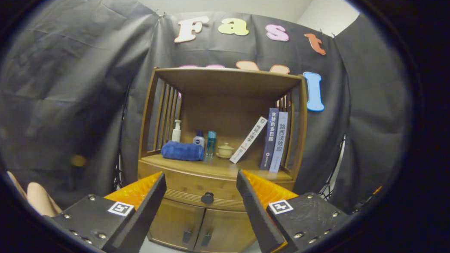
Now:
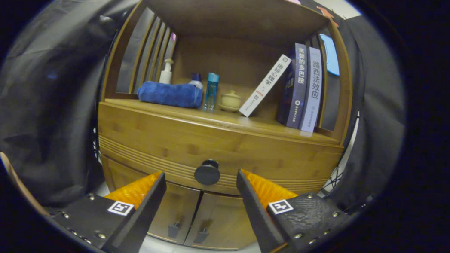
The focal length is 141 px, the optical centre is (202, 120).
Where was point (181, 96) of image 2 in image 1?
[190, 155]
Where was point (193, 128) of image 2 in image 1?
[199, 178]
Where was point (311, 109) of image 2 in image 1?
[276, 158]
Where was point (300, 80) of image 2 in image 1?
[270, 139]
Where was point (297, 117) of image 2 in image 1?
[267, 163]
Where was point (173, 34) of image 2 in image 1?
[179, 93]
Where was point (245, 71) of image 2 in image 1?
[235, 124]
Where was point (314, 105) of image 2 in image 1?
[278, 155]
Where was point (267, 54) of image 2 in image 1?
[254, 106]
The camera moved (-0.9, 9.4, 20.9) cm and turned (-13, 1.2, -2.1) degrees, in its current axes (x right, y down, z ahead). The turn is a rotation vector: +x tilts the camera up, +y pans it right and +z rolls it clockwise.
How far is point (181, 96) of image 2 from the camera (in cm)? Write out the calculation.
Same point in image 1: (190, 155)
Lens distortion: too large to triangulate
Depth: about 34.5 cm
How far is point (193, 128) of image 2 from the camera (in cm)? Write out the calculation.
Same point in image 1: (199, 178)
Lens distortion: too large to triangulate
Depth: about 22.4 cm
